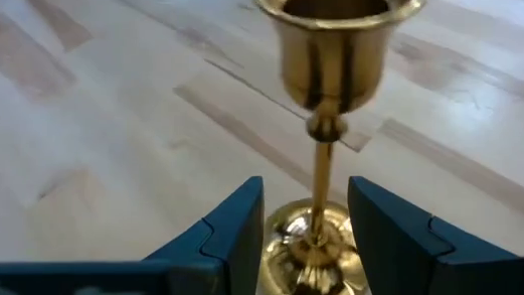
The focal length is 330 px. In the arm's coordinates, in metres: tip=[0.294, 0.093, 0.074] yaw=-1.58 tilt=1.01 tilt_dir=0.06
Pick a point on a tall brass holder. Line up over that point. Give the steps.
Tall brass holder: at (327, 38)
Going straight down, the gripper lands at: (317, 260)
Gap right in the picture ≈ 0.005 m
Gap up in the picture ≈ 0.008 m
Picture right, in the arm's axes = (cos(yaw), sin(yaw)) = (cos(-1.58), sin(-1.58)) = (-0.009, -1.000)
Picture up, in the arm's axes = (-sin(yaw), cos(yaw)) = (1.000, -0.009)
Move = gap right * picture right + gap up * picture up = 0.005 * (-0.009, -1.000) + 0.008 * (1.000, -0.009) = (0.008, -0.005) m
Goal = tip + move = (0.294, 0.093) + (0.008, -0.005) = (0.302, 0.088) m
Distance to move = sqrt(0.008^2 + (-0.005)^2) = 0.009 m
Lined up before moving (within 0.02 m)? 0.009 < 0.02, so yes
